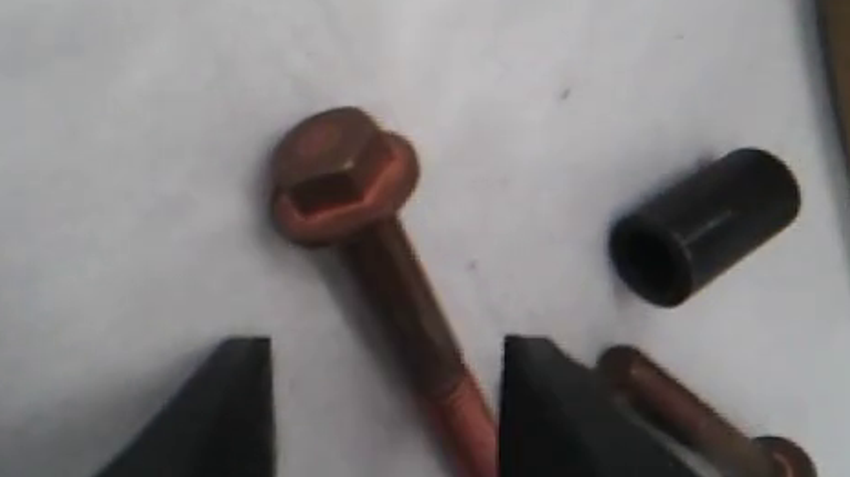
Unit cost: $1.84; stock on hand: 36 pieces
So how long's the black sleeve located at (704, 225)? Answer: 36 millimetres.
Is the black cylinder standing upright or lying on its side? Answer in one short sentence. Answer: It is lying on its side.
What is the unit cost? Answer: $1.84 each
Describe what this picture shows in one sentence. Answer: A copper-coloured flanged hex bolt, a short black tube and another copper-coloured metal part lie on a pale surface, with dark gripper fingers at the bottom.
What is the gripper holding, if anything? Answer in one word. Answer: Nothing
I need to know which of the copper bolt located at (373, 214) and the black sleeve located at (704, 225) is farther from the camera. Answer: The black sleeve.
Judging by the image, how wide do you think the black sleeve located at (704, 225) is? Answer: 16 millimetres.
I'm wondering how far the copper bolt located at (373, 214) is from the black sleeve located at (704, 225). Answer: 66 millimetres.
